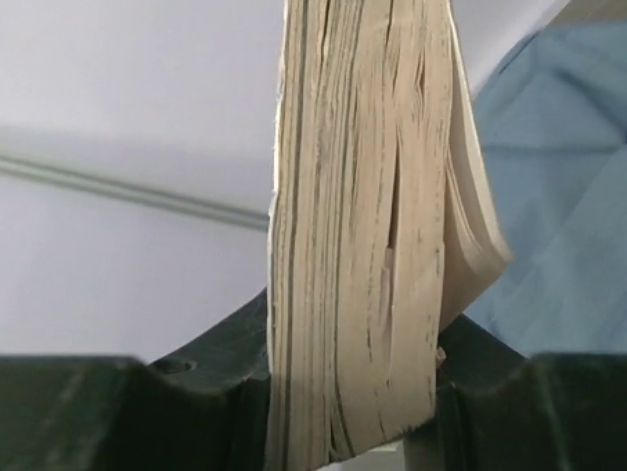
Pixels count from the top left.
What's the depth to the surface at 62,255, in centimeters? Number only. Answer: 86.1
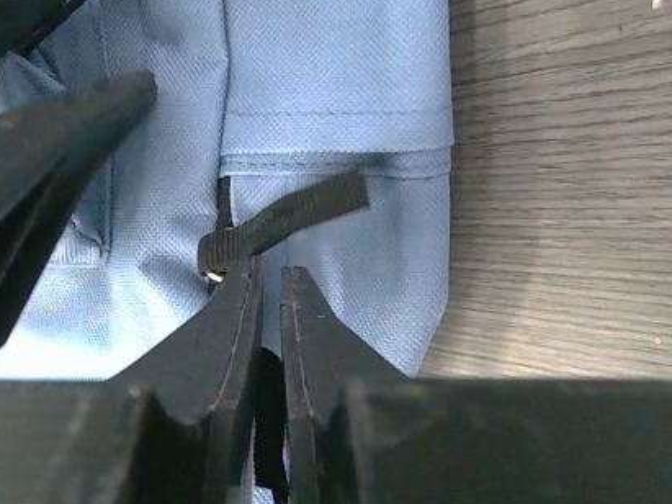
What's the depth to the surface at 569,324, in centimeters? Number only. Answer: 16.1
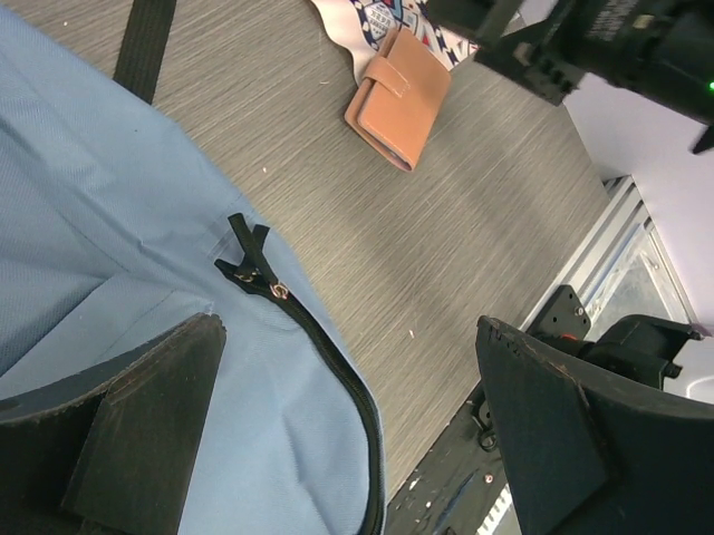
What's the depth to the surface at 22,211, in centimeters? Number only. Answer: 18.9
